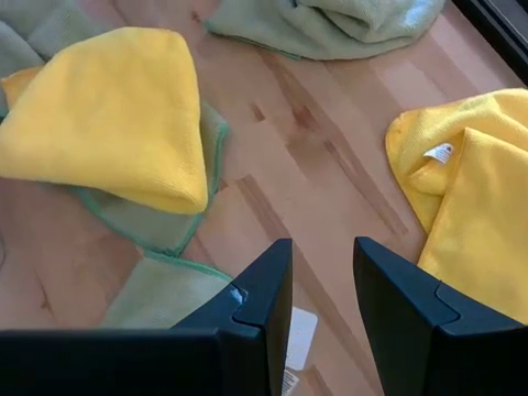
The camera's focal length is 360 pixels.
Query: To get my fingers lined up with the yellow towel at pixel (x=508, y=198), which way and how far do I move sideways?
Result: right: 183 mm
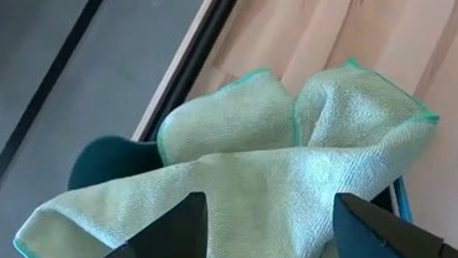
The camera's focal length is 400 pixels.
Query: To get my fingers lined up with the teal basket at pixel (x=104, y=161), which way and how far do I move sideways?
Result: left: 131 mm
